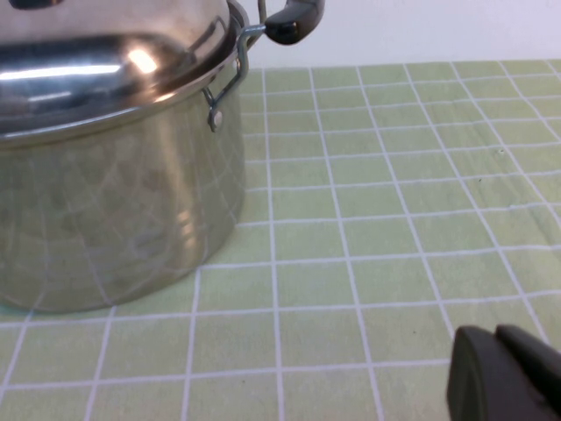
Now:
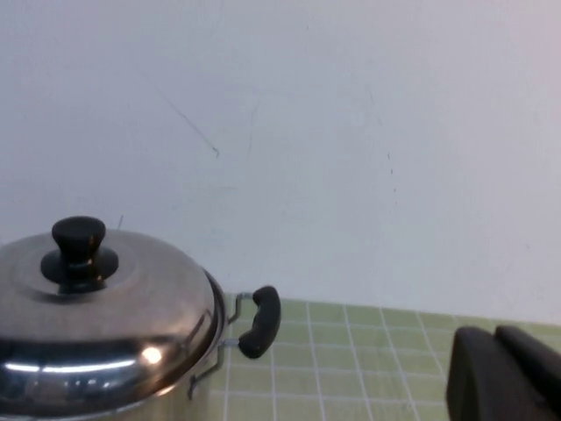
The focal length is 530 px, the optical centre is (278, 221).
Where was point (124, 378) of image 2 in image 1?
[108, 87]
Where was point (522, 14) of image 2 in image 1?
out of view
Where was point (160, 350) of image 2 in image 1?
[155, 52]
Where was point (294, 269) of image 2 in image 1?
[337, 26]
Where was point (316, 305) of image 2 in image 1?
[370, 68]
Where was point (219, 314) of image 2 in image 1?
[239, 25]
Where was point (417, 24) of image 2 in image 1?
out of view
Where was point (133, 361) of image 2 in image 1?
[118, 66]
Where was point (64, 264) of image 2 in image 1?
out of view
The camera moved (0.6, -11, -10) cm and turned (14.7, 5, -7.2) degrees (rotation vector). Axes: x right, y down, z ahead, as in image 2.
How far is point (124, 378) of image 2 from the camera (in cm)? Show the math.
Match in image 1: (108, 87)
Lens distortion: small
Without the rotation = (108, 87) rotated by (-14.7, -5, 7.2) degrees = (72, 201)
Parallax in y = 201 - 378 = -177 px
Pixels from centre = 201 - 221 = -20 px
Depth = (focal length * move down - pixels from centre * move ahead) / parallax = (530 * (-11) - (-20) * (-10)) / (-177) = (-5830 - 200) / (-177) = -6030 / (-177) = 34.1 cm
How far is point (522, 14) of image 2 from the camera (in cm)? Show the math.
Match in image 1: out of view, so can't triangulate
Depth ≈ 54.6 cm
